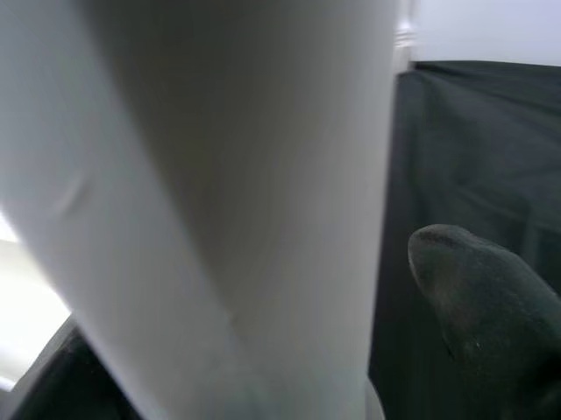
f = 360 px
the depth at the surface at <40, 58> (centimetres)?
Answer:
approx. 9.4 cm
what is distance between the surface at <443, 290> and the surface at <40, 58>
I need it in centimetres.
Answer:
approx. 11.4 cm
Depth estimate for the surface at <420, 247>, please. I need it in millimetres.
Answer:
approx. 94 mm
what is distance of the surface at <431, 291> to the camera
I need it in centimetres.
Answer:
approx. 8.0 cm
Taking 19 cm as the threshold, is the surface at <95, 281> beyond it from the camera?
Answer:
no
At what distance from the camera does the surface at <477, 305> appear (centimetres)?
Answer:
approx. 6.7 cm
